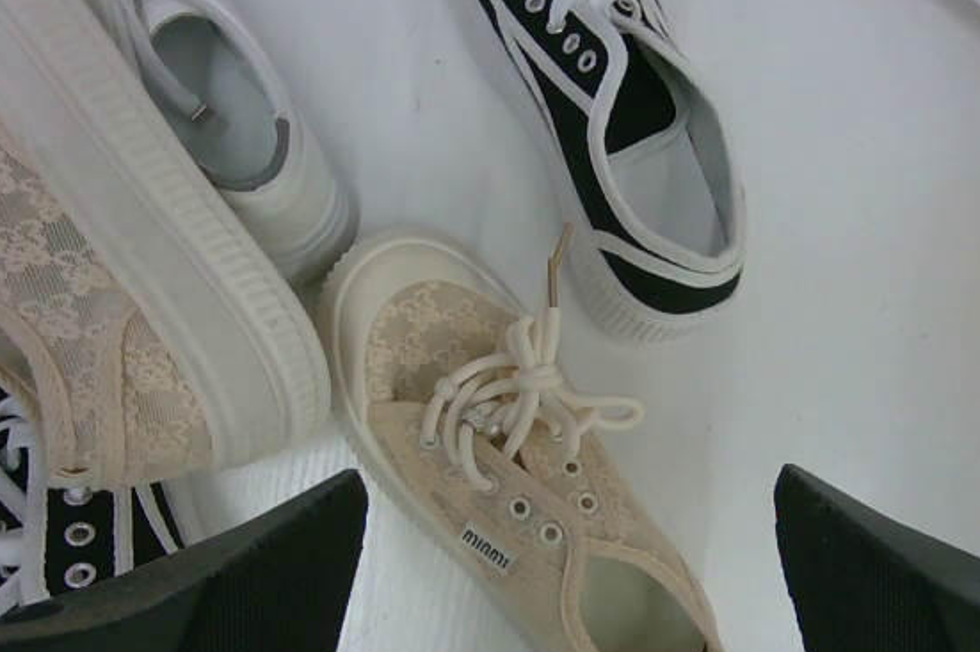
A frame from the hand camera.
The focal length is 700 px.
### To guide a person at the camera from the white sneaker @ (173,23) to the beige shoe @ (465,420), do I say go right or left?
right

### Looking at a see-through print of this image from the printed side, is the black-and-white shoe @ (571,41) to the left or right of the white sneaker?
right

